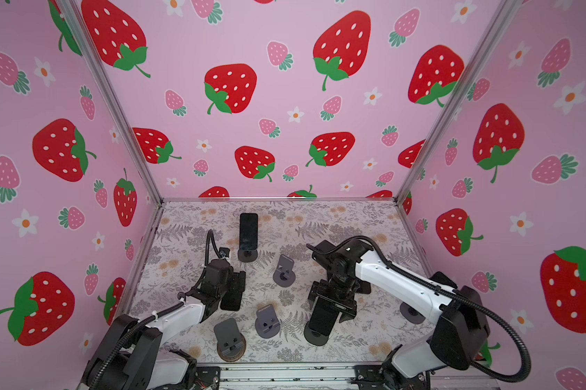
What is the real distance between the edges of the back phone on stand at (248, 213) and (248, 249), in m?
0.140
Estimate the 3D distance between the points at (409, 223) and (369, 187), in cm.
25.3
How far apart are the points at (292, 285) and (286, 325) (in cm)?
14.9
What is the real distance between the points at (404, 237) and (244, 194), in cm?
75.1
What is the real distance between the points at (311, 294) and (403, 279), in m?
0.279
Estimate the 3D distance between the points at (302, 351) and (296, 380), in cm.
8.3
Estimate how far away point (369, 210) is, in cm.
119.7
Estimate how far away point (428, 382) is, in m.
0.692
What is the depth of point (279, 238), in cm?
109.3
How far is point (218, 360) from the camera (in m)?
0.794
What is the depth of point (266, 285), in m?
0.953
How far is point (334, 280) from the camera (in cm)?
66.4
